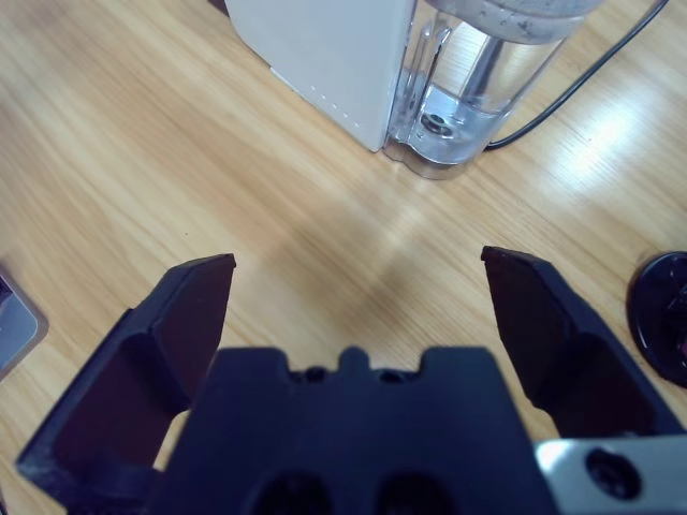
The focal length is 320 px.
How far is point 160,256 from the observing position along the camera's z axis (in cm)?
24.4

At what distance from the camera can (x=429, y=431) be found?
0.04 meters

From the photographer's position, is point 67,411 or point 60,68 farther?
point 60,68

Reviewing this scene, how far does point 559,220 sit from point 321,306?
209 mm

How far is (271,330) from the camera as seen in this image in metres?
0.24

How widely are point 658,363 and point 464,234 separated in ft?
0.57

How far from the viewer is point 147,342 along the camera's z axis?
7.1 centimetres

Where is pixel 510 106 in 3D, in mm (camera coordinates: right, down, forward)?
(100, -105, 200)

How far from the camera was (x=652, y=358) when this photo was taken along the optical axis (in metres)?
0.24

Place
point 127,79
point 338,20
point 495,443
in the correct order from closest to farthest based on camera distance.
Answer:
point 495,443 → point 338,20 → point 127,79

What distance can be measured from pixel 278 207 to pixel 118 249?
126 millimetres

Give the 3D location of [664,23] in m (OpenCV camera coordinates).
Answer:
(0.341, -0.273, 0.321)

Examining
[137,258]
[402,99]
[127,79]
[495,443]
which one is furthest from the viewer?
[127,79]

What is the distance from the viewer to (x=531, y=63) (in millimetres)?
161

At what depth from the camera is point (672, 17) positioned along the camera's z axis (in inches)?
12.78

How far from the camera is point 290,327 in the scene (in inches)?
9.31

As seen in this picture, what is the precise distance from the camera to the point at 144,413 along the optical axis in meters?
0.07

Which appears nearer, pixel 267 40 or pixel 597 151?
pixel 267 40

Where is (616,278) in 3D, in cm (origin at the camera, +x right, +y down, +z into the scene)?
(21.4, 0.5, 25.5)

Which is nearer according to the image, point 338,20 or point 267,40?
point 338,20

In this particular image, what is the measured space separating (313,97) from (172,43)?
0.489 feet

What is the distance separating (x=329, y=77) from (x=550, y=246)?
21.7cm

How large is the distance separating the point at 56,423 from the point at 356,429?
53mm
